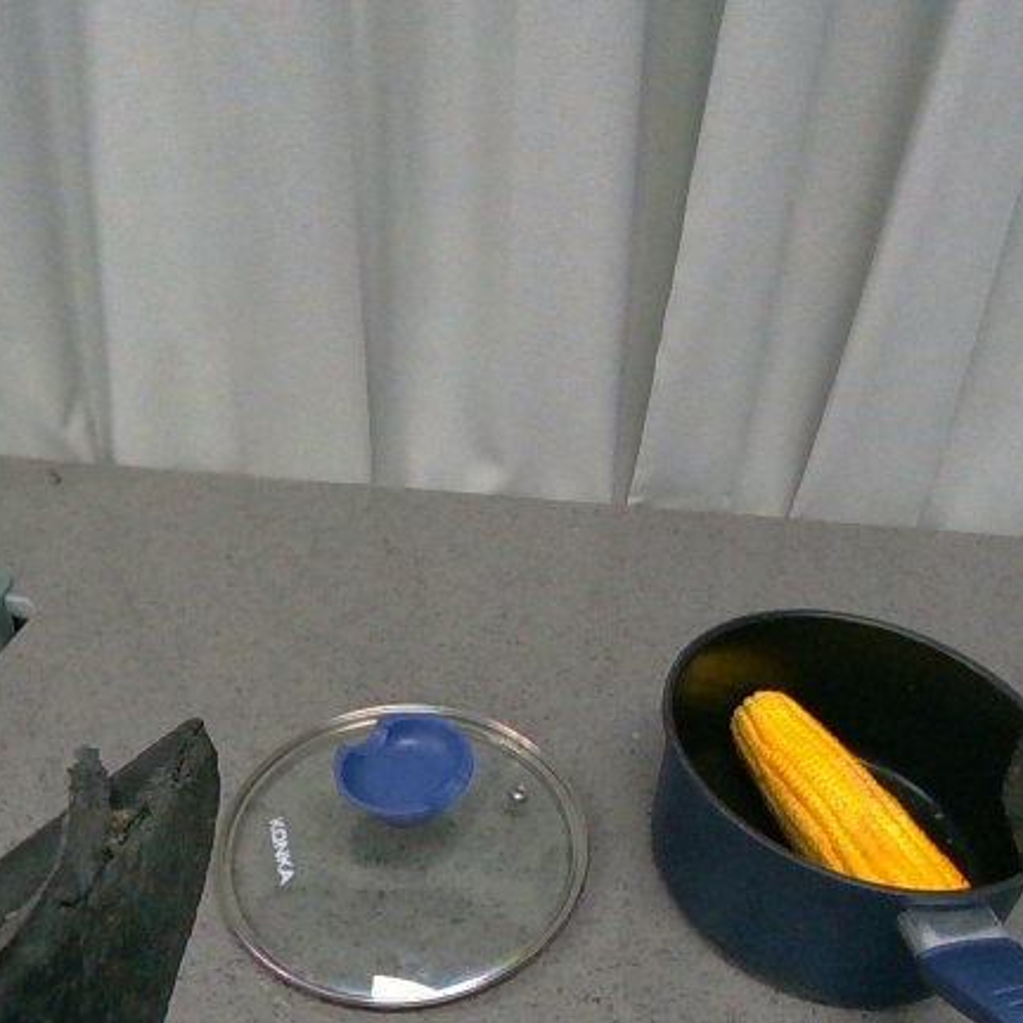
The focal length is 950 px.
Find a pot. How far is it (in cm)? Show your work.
Pixel: (922, 711)
Edge pixels: (841, 1005), (998, 681)
Span in the image = √((998 - 841)² + (1005 - 681)²) = 360 px
Physical span ≈ 15.9 cm
Depth = focal length · physical span / span in the image = 950 · 15.9 / 360 = 42.0 cm
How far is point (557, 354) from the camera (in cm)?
66.3
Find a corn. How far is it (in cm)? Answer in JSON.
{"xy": [841, 822], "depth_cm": 39.2}
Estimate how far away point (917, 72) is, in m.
0.563
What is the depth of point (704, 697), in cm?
46.3
